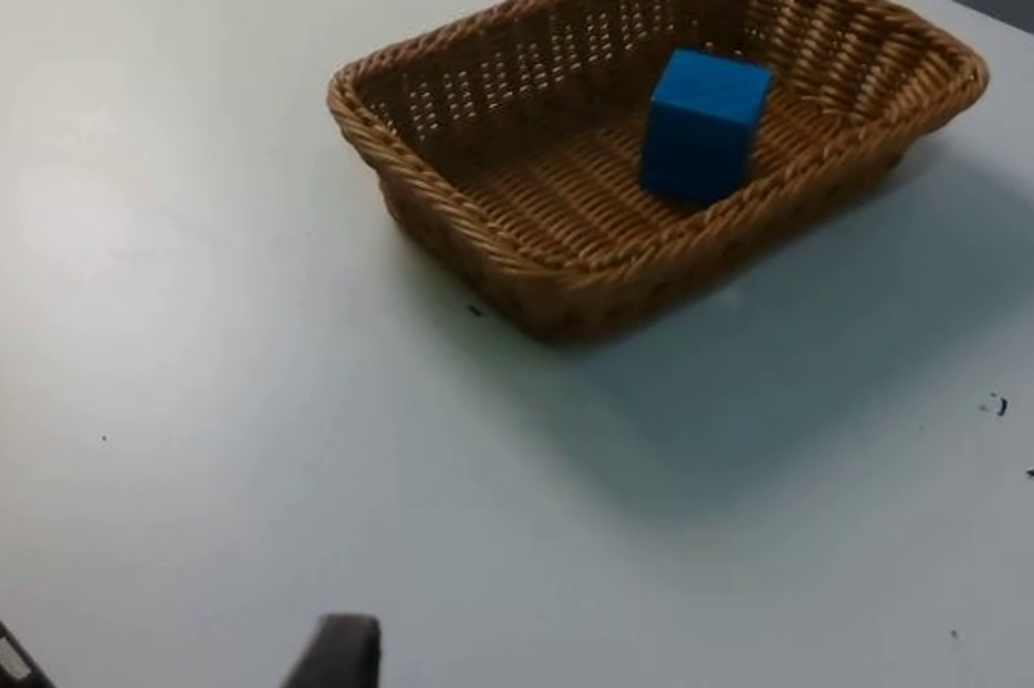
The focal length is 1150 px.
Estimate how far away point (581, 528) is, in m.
0.447
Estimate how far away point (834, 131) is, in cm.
60.0
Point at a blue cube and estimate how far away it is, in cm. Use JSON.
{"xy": [707, 101], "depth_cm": 52.5}
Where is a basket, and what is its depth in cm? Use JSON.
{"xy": [498, 121], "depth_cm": 59.5}
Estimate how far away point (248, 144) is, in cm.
60.7
